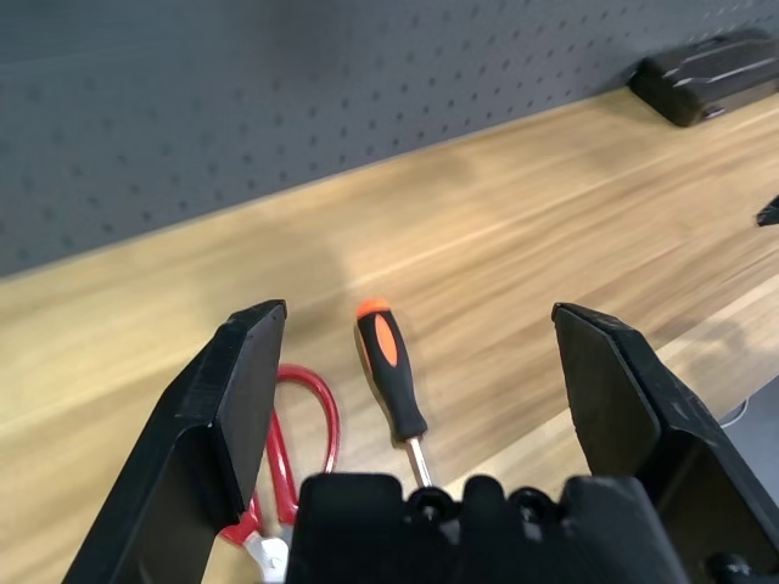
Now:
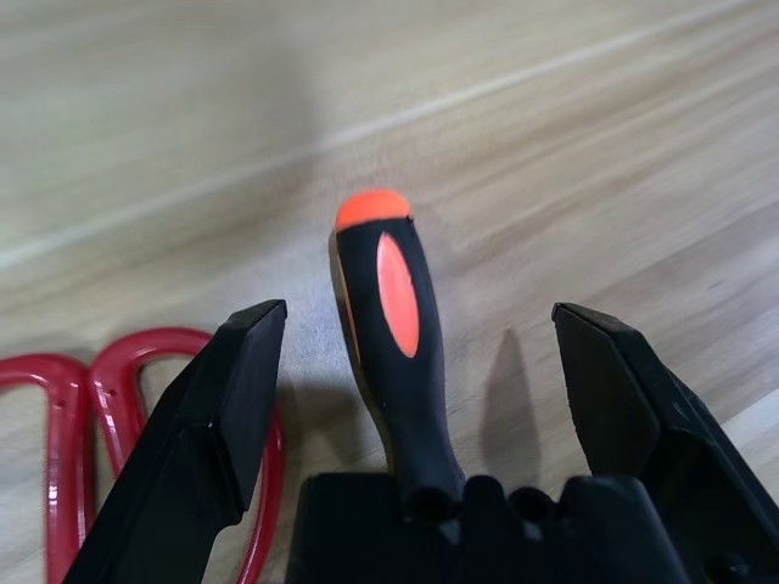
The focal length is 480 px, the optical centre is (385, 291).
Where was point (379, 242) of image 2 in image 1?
[375, 320]
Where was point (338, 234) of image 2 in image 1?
[357, 321]
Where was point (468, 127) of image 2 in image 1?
[415, 275]
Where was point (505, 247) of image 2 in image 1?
[439, 327]
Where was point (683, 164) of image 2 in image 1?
[528, 284]
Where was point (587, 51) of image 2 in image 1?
[472, 237]
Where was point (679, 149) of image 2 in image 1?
[525, 277]
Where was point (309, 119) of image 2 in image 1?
[340, 278]
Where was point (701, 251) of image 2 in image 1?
[543, 323]
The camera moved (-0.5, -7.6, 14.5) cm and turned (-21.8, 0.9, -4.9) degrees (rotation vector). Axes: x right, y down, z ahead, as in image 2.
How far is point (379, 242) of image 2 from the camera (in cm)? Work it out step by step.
In image 1: (375, 320)
Lens distortion: small
With the camera's turn undone = (375, 320) rotated by (21.8, -0.9, 4.9) degrees = (372, 131)
Shift in y = 131 - 242 = -111 px
Pixels from centre = 131 - 291 = -160 px
Depth = (focal length · move down - pixels from centre · move ahead) / shift = (480 · (-7.6) - (-160) · 14.5) / (-111) = (-3648 - (-2320)) / (-111) = -1328 / (-111) = 12.0 cm
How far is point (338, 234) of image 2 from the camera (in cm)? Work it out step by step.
In image 1: (357, 321)
Lens distortion: small
With the camera's turn undone = (357, 321) rotated by (21.8, -0.9, 4.9) degrees = (353, 130)
Shift in y = 130 - 234 = -104 px
Pixels from centre = 130 - 291 = -161 px
Depth = (focal length · move down - pixels from centre · move ahead) / shift = (480 · (-7.6) - (-161) · 14.5) / (-104) = (-3648 - (-2334.5)) / (-104) = -1313.5 / (-104) = 12.6 cm
